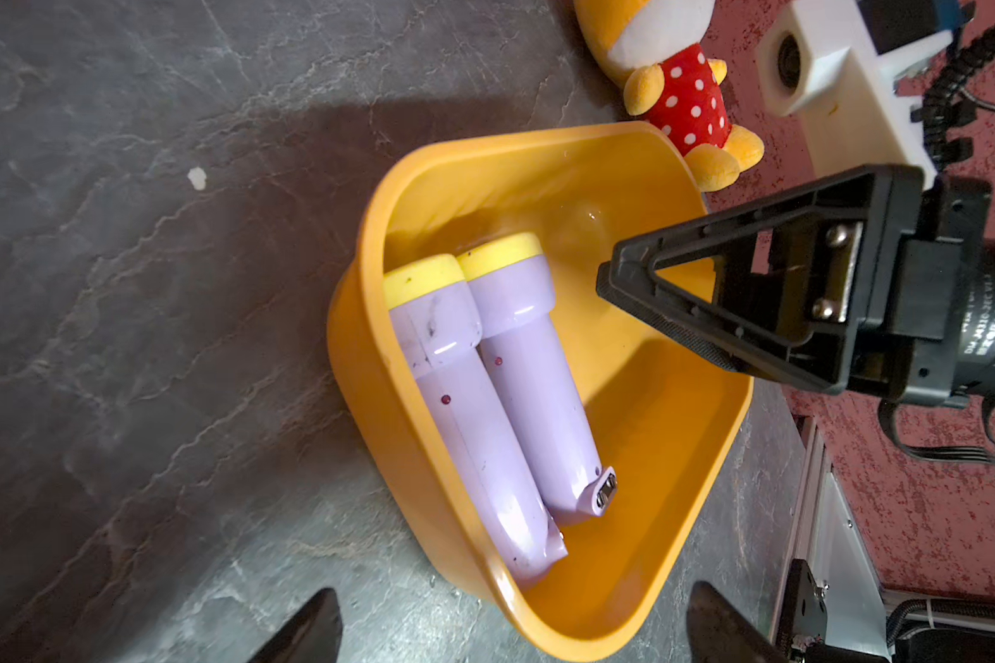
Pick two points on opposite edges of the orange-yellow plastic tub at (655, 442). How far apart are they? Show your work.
Actual size ≈ 16.1 cm
Edges: (477, 138), (617, 649)
Apparent size = √((617 - 477)² + (649 - 138)²) = 530 px
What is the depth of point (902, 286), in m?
0.127
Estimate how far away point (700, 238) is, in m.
0.151
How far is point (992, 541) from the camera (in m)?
0.508
